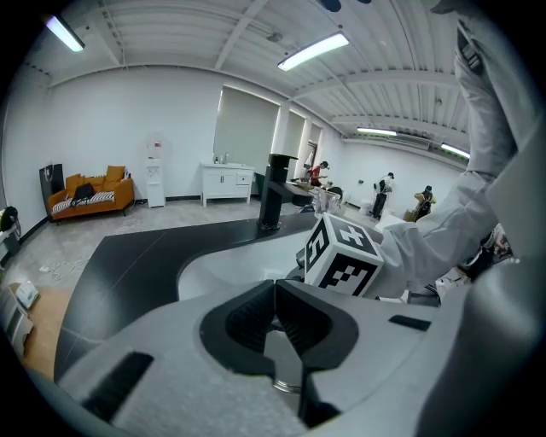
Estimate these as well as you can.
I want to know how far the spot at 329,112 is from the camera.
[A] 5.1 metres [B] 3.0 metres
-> B
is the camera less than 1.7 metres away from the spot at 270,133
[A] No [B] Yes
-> A
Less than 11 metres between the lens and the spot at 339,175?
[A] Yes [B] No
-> A
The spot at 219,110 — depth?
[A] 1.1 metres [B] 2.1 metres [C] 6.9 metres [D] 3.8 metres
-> B
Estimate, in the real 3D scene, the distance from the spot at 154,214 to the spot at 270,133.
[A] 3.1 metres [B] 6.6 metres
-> A
